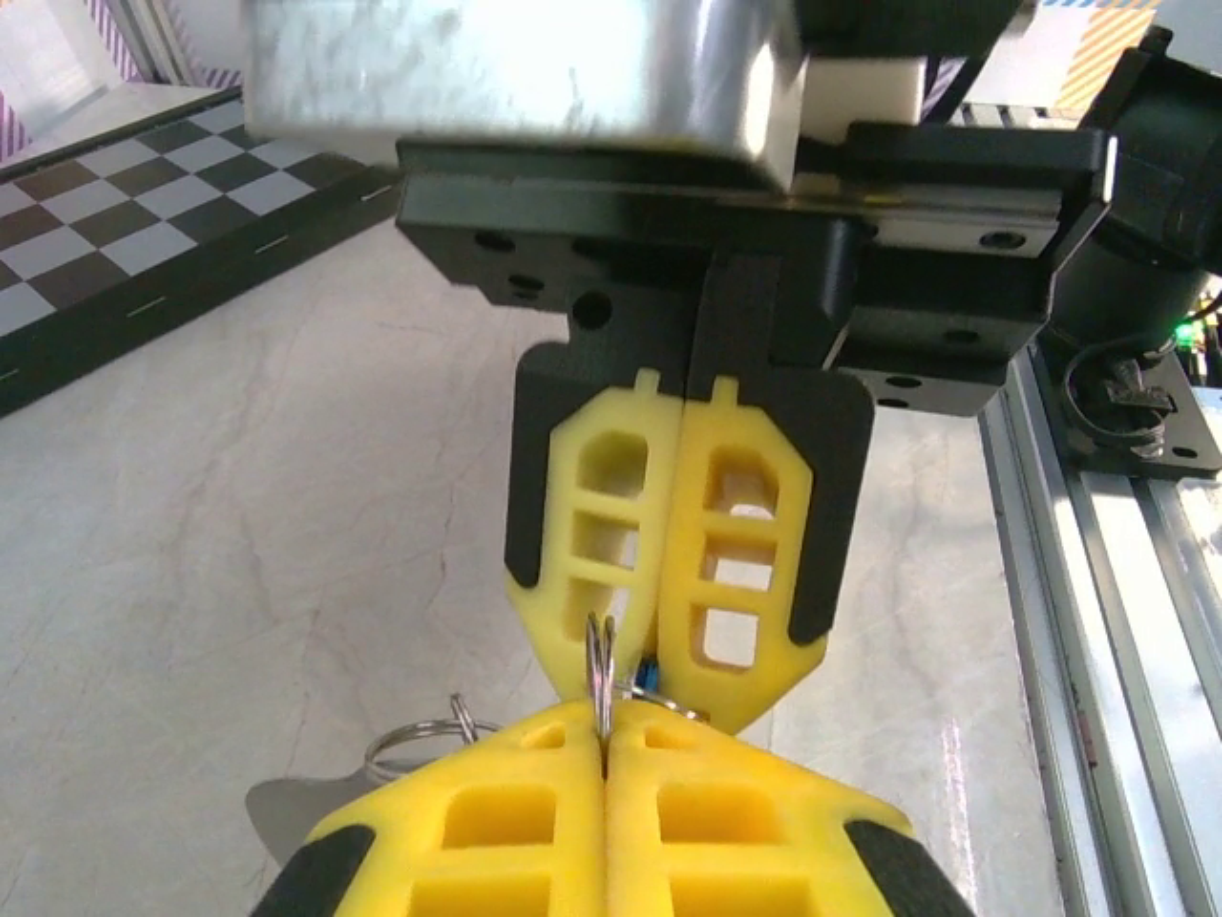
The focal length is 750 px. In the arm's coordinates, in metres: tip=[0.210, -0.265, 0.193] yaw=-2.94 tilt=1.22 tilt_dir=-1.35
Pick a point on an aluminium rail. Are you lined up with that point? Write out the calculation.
Aluminium rail: at (1089, 633)
Going straight down, the gripper lands: below the image
Gap right in the image ≈ 0.188 m
Gap up in the image ≈ 0.118 m
Image right, in the arm's axes = (cos(yaw), sin(yaw)) = (cos(-2.94), sin(-2.94)) = (-0.980, -0.200)
Image up, in the arm's axes = (-sin(yaw), cos(yaw)) = (0.200, -0.980)
Move = gap right × image right + gap up × image up = 0.188 × (-0.980, -0.200) + 0.118 × (0.200, -0.980) = (-0.161, -0.153) m
Target = tip + move = (0.210, -0.265) + (-0.161, -0.153) = (0.049, -0.418) m
Distance to move = √((-0.161)² + (-0.153)²) = 0.222 m
Lined up (within 0.02 m)? 0.222 ≥ 0.02, so no
